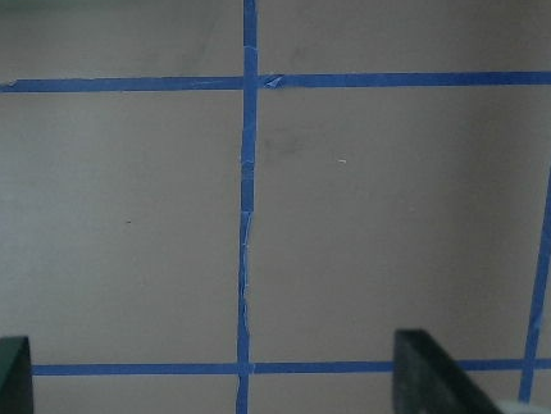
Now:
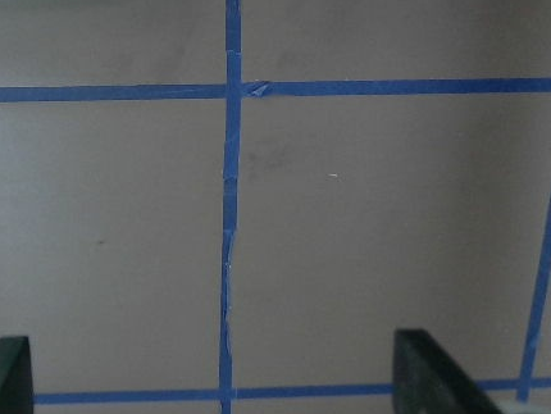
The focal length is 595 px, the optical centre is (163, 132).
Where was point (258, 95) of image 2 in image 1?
[273, 86]
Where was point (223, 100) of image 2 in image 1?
[241, 91]
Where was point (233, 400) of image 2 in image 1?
[251, 374]
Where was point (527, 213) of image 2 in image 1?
[526, 199]
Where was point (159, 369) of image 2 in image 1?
[181, 344]
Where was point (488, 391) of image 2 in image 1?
[493, 371]
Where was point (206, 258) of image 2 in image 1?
[225, 238]
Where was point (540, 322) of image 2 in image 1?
[541, 304]
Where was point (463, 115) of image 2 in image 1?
[463, 106]
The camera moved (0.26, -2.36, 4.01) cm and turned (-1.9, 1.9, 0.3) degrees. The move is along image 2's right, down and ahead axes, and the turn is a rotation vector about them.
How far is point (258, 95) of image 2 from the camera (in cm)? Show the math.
Same point in image 1: (273, 86)
Lens distortion: small
Without the rotation = (273, 86) rotated by (1.9, -1.9, -0.3) degrees = (253, 66)
Disparity in y = 66 - 95 = -29 px
Pixels from centre = 66 - 132 = -66 px
Depth = (focal length * move down - pixels from centre * move ahead) / disparity = (595 * (-2.36) - (-66) * 4.01) / (-29) = (-1404.2 - (-264.66)) / (-29) = -1139.54 / (-29) = 39.3 cm
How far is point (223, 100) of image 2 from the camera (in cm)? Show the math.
Same point in image 1: (241, 91)
Lens distortion: small
Without the rotation = (241, 91) rotated by (1.9, -1.9, -0.3) degrees = (221, 71)
Disparity in y = 71 - 100 = -29 px
Pixels from centre = 71 - 132 = -61 px
Depth = (focal length * move down - pixels from centre * move ahead) / disparity = (595 * (-2.36) - (-61) * 4.01) / (-29) = (-1404.2 - (-244.61)) / (-29) = -1159.59 / (-29) = 40.0 cm
